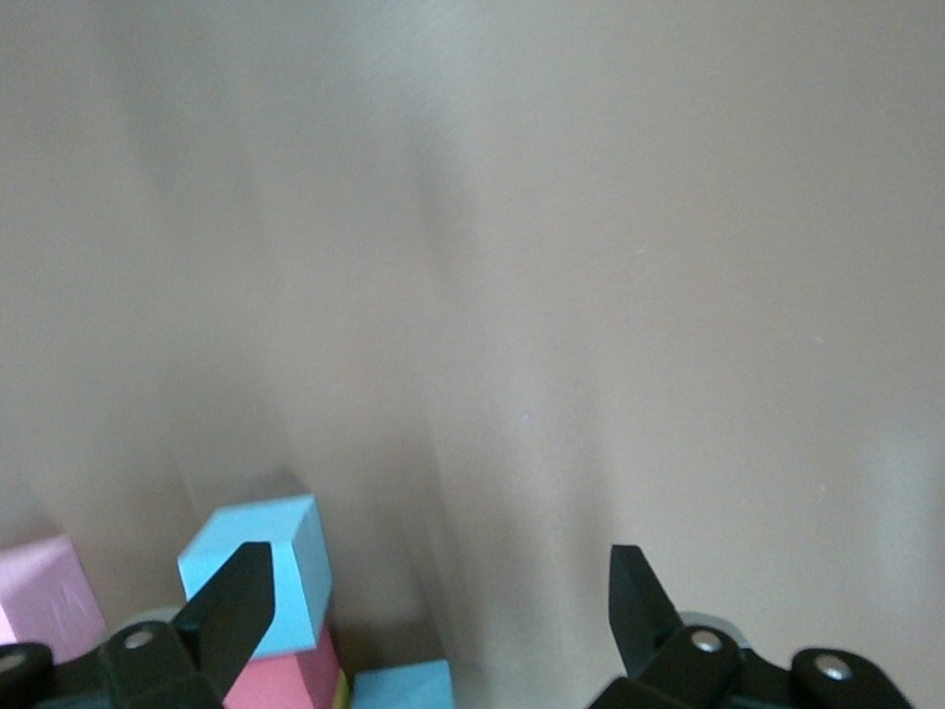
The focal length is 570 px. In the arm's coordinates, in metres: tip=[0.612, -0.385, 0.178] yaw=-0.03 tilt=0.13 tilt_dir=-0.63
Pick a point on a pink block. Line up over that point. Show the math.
Pink block: pixel (47, 601)
Spot straight below the gripper: (428, 417)
Error right in the picture ≈ -0.210 m
Error up in the picture ≈ -0.087 m
Picture right, in the arm's axes = (cos(yaw), sin(yaw)) = (cos(-0.03), sin(-0.03)) = (1.000, -0.030)
Picture up, in the arm's axes = (-sin(yaw), cos(yaw)) = (0.030, 1.000)
Move = error right * picture right + error up * picture up = -0.210 * (1.000, -0.030) + (-0.087) * (0.030, 1.000) = (-0.213, -0.081) m
Target = tip + move = (0.612, -0.385) + (-0.213, -0.081) = (0.399, -0.466) m
Distance to move = sqrt((-0.213)^2 + (-0.081)^2) = 0.228 m
Lined up already (within 0.02 m)? 0.228 >= 0.02, so no
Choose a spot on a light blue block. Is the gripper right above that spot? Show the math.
Light blue block: pixel (415, 686)
Spot straight below the gripper: (428, 417)
Error right in the picture ≈ -0.014 m
Error up in the picture ≈ -0.168 m
Picture right, in the arm's axes = (cos(yaw), sin(yaw)) = (cos(-0.03), sin(-0.03)) = (1.000, -0.030)
Picture up, in the arm's axes = (-sin(yaw), cos(yaw)) = (0.030, 1.000)
Move = error right * picture right + error up * picture up = -0.014 * (1.000, -0.030) + (-0.168) * (0.030, 1.000) = (-0.019, -0.168) m
Target = tip + move = (0.612, -0.385) + (-0.019, -0.168) = (0.593, -0.553) m
Distance to move = sqrt((-0.019)^2 + (-0.168)^2) = 0.169 m
Lined up (within 0.02 m)? 0.169 >= 0.02, so no
